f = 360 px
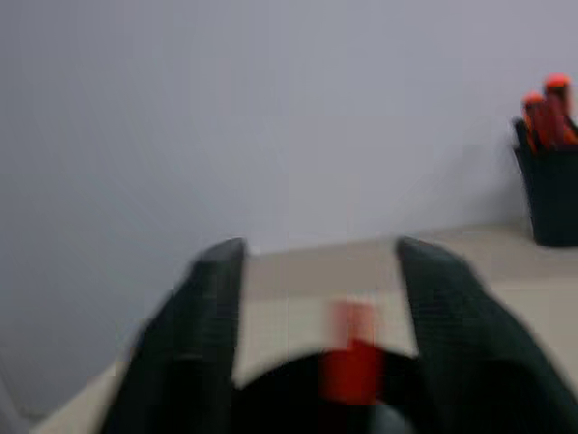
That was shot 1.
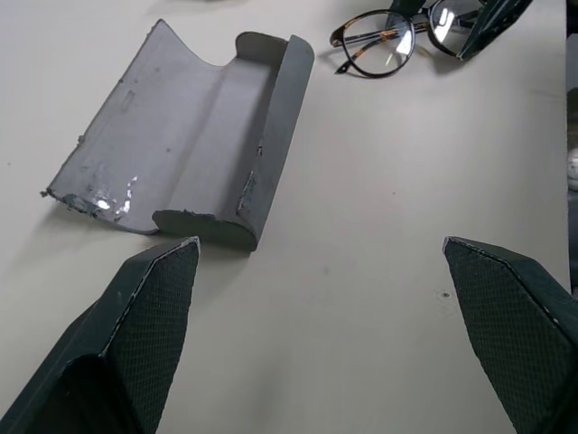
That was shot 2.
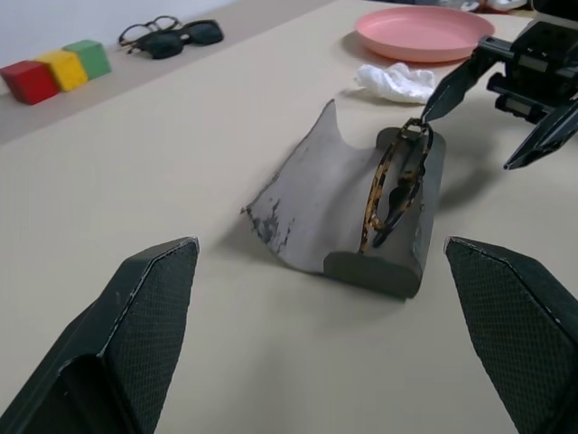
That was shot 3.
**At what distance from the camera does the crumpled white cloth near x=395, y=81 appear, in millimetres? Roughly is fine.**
The crumpled white cloth near x=395, y=81 sits about 392 millimeters away.

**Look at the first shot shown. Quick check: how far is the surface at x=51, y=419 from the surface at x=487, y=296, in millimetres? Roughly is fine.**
~410 millimeters

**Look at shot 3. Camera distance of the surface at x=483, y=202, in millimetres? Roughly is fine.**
268 millimeters from the camera.

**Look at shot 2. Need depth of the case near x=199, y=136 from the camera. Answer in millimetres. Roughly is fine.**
The depth is 251 millimeters.

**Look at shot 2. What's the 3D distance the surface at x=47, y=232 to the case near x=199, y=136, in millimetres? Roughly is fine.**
I'd say 114 millimeters.

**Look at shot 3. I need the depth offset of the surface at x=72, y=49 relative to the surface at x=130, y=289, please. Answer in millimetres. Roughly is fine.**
433 millimeters farther.

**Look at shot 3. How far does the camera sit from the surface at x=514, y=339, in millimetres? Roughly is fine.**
About 72 millimeters from the camera.

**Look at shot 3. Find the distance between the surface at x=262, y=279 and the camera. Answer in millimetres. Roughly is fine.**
Close to 230 millimeters.

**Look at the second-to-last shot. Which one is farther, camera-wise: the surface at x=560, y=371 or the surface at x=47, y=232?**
The surface at x=47, y=232.

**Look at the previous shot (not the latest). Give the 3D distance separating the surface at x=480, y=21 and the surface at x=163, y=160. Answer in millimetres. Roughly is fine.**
Straight line: 242 millimeters.

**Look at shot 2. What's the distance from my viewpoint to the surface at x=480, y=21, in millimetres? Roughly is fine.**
251 millimeters, roughly.

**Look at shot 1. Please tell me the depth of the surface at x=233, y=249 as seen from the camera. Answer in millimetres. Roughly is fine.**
Roughly 90 millimeters from the viewpoint.

